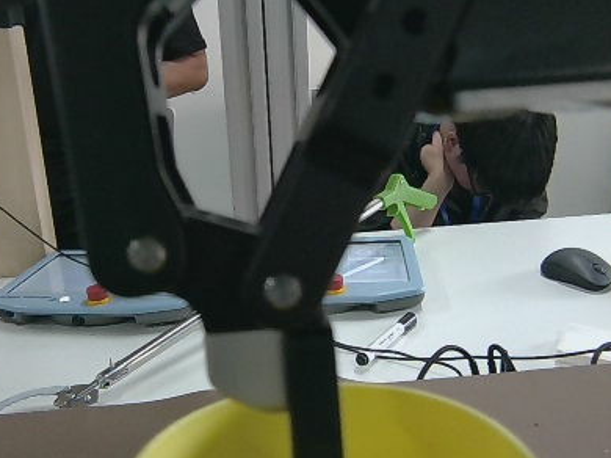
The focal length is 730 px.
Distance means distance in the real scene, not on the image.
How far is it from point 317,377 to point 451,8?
6.2 cm

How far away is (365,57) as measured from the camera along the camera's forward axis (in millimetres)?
105

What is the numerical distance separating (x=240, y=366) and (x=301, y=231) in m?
0.026

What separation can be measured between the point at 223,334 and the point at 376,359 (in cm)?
76.2

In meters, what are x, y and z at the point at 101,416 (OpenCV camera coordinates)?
(-0.166, 0.152, 0.589)

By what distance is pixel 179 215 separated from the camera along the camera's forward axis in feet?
0.376

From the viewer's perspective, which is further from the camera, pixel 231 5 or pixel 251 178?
pixel 251 178

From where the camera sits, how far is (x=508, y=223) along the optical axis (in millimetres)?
1339

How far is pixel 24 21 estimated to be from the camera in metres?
1.109

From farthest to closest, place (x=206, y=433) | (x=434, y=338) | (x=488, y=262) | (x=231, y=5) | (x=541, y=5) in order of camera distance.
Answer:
(x=488, y=262)
(x=434, y=338)
(x=231, y=5)
(x=206, y=433)
(x=541, y=5)

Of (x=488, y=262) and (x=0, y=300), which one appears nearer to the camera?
(x=0, y=300)

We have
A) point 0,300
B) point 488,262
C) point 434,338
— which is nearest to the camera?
point 434,338

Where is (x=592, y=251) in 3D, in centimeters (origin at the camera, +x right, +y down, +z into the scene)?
(46.1, 3.6, 119.1)

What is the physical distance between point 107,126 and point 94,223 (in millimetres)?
15

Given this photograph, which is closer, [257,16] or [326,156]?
[326,156]

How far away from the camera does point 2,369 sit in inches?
35.06

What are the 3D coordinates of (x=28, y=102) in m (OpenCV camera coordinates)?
(-0.444, -0.202, 1.151)

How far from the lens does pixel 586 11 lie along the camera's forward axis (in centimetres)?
10.8

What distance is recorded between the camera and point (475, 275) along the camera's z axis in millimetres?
1115

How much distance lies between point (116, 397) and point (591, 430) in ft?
1.640

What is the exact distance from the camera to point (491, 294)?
1043 mm

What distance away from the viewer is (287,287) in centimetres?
11.5

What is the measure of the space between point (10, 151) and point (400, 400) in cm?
110.1
